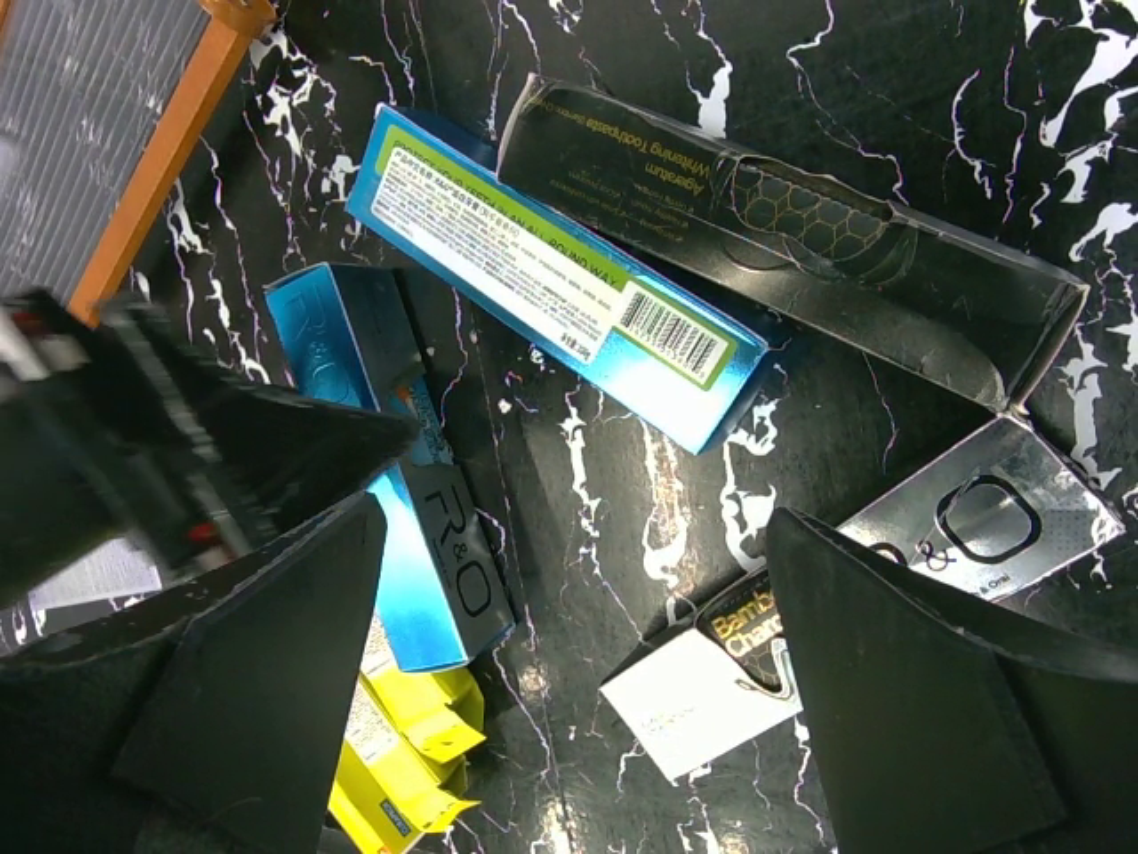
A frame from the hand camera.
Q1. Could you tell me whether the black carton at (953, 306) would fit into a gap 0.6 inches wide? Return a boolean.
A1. false

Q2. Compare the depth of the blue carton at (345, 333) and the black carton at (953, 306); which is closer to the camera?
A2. black carton

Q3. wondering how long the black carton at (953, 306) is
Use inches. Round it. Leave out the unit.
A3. 7

